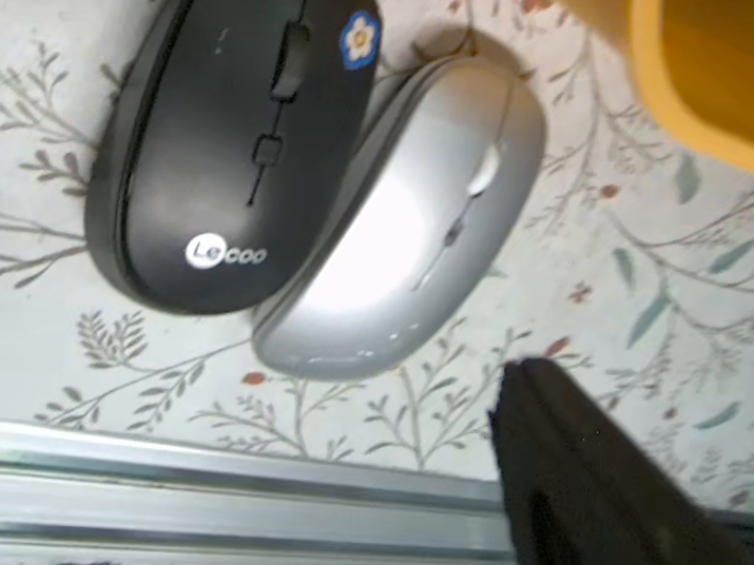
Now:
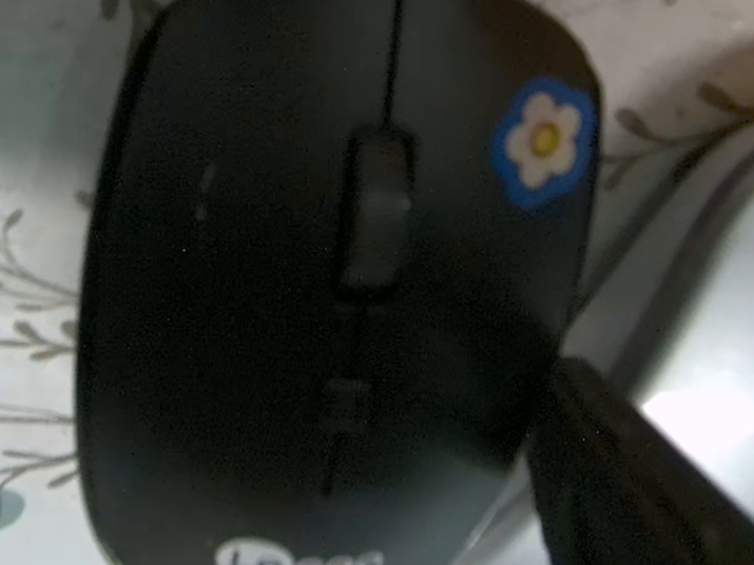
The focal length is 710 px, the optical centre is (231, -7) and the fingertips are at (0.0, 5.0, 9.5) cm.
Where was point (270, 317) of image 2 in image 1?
[230, 101]
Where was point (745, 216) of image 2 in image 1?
[423, 100]
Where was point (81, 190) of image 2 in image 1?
[106, 61]
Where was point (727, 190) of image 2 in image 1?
[417, 89]
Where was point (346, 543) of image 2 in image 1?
[252, 240]
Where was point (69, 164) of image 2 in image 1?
[105, 45]
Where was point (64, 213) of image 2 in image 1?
[92, 76]
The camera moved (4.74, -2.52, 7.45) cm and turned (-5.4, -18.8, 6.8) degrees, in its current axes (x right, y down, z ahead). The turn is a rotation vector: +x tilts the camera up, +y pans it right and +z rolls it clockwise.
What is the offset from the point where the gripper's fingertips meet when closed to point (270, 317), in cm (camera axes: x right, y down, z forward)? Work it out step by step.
Same point in image 1: (230, 101)
Lens distortion: small
With the camera's turn undone = (230, 101) rotated by (5.4, 18.8, -6.8) degrees = (480, 22)
Shift in y = 22 - 317 = -295 px
Pixels from centre = 22 - (-7) = 29 px
Depth = (focal length * move down - pixels from centre * move ahead) / shift = (710 * (-2.52) - 29 * 7.45) / (-295) = (-1789.2 - 216.05) / (-295) = -2005.25 / (-295) = 6.8 cm
Right of the camera: about 0.4 cm
Down from the camera: about 2.9 cm
From the fingertips = (right, down, depth) - fingertips = (0.4, 2.9, 6.8) - (0.0, 5.0, 9.5) = (0.4, -2.1, -2.7) cm
Between the fingers? no
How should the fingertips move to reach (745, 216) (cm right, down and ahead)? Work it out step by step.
Same point in image 1: (423, 100)
Lens distortion: small
With the camera's turn undone = (423, 100) rotated by (5.4, 18.8, -6.8) degrees = (715, 1)
Shift in y = 1 - 216 = -215 px
Pixels from centre = 1 - (-7) = 8 px
Depth = (focal length * move down - pixels from centre * move ahead) / shift = (710 * (-2.52) - 8 * 7.45) / (-215) = (-1789.2 - 59.6) / (-215) = -1848.8 / (-215) = 8.6 cm
Right of the camera: about 6.2 cm
Down from the camera: about 2.5 cm
From the fingertips = (right, down, depth) - fingertips = (6.2, 2.5, 8.6) - (0.0, 5.0, 9.5) = (6.2, -2.5, -0.9) cm
Between the fingers? no
